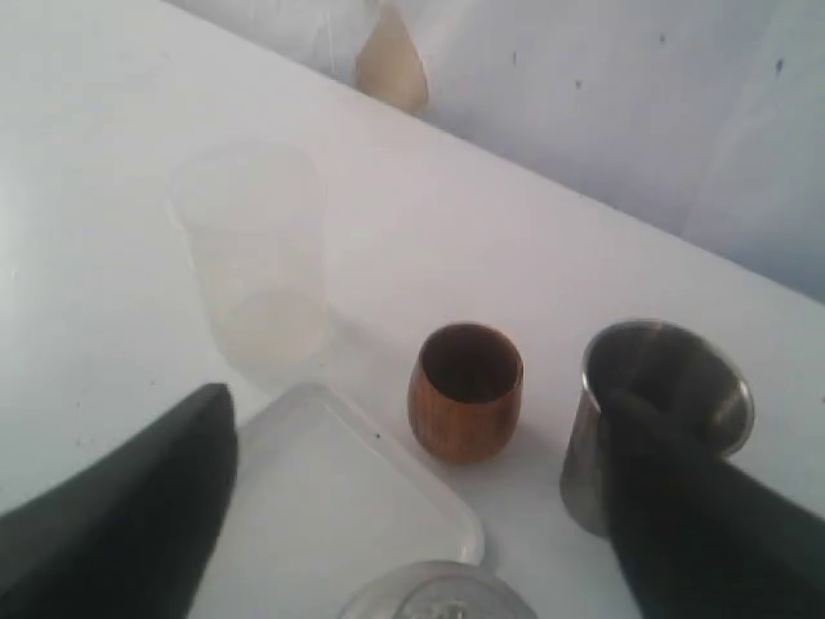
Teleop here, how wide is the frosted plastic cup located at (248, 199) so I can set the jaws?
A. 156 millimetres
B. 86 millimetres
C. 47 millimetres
B
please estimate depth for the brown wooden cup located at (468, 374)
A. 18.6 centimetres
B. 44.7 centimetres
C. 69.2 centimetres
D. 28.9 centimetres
B
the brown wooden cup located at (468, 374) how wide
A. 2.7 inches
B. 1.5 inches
A
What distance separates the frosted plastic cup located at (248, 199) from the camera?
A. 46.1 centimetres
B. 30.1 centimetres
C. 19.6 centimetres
A
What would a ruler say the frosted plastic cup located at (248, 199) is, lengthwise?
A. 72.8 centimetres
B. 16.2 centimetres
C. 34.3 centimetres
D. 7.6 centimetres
B
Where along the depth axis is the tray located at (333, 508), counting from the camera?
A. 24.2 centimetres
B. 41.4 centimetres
B
